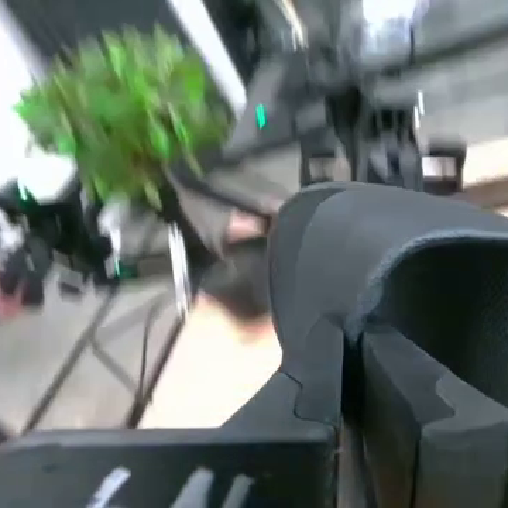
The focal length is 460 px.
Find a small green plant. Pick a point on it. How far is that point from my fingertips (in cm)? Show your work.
Where the fingertips would meet: pixel (353, 332), depth ≈ 10.9 cm
Small green plant: pixel (123, 110), depth ≈ 47.3 cm
Ahead = object depth - fingertip depth = 47.3 - 10.9 = 36.4 cm
Right of the fingertips ≈ -20.4 cm
Down from the fingertips ≈ -16.8 cm
Straight-line distance = √(ahead² + right² + down²) = √(36.4² + (-20.4)² + (-16.8)²) = 45.0 cm
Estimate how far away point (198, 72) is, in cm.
51.7
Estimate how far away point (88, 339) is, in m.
2.658
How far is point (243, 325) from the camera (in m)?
0.727
